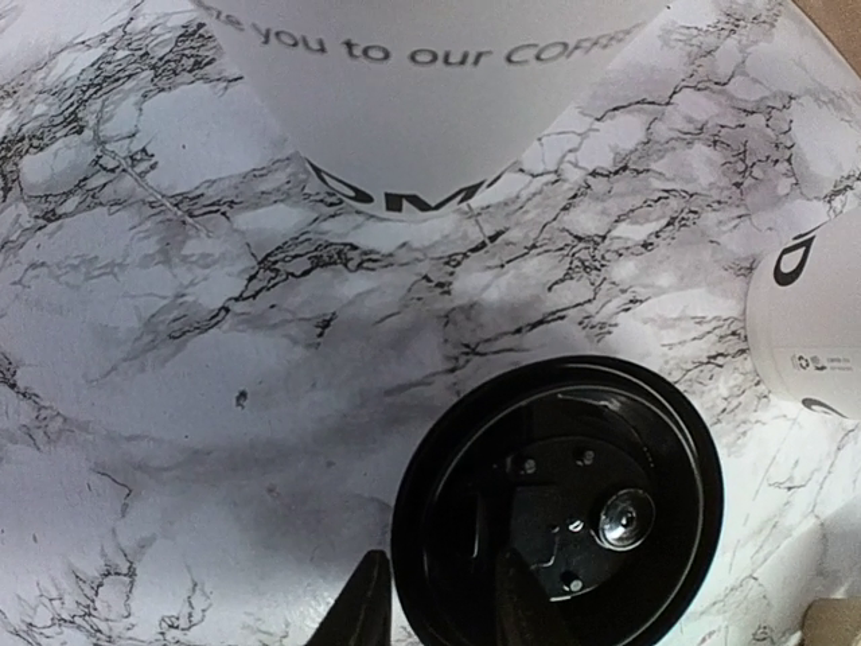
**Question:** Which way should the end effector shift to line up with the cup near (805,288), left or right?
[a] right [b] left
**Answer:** a

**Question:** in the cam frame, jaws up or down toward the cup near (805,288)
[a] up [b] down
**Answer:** a

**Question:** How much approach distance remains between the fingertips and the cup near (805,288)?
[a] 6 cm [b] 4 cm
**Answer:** b

